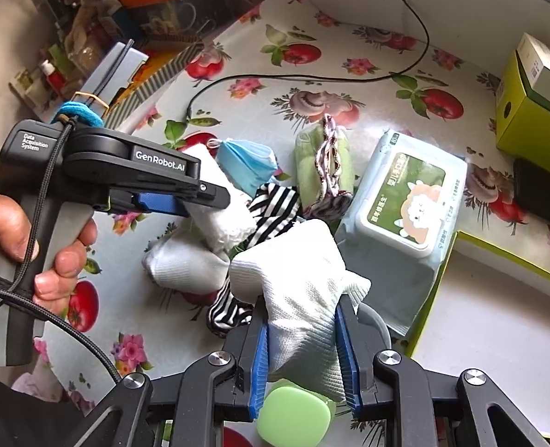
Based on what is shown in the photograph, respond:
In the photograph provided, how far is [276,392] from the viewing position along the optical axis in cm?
16.9

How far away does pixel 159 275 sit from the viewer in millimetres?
236

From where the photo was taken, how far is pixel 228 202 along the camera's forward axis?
0.237 meters

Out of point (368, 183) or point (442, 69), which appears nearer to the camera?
point (368, 183)

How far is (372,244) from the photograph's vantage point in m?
0.203

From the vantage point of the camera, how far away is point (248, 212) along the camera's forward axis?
25.5 cm

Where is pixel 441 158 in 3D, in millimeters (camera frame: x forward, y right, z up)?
(223, 151, 61)

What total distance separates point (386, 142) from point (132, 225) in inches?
12.11

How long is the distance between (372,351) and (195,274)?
18.6 cm

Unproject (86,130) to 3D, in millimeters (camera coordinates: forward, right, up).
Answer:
(121, -101, 49)

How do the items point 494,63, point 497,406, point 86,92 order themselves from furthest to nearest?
point 494,63 > point 86,92 > point 497,406

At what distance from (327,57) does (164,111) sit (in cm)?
28.1

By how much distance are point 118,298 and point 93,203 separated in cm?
18.8

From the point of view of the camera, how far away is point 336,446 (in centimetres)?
18.7

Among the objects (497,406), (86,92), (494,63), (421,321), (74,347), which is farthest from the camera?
(494,63)

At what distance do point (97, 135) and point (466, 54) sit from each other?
1.779ft

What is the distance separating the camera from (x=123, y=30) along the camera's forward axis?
50.2cm

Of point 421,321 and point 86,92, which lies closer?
point 86,92

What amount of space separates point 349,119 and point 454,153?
142 mm

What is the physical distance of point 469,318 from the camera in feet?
0.687

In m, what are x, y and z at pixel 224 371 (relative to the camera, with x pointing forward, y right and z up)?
(0.073, -0.015, -0.042)

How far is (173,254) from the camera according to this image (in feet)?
0.808
